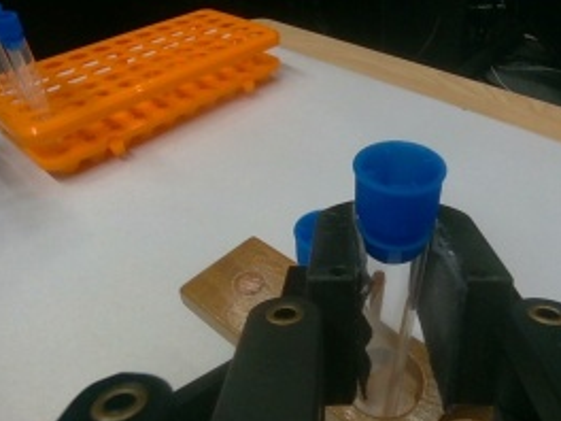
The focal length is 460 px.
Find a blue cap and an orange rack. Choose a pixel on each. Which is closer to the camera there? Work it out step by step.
Blue cap: at (396, 213), depth ≈ 7.6 cm
Orange rack: at (132, 83), depth ≈ 37.2 cm
Depths: 7.6 < 37.2
Answer: blue cap
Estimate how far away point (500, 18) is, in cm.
178.7
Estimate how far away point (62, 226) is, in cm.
31.3
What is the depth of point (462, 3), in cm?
146.8
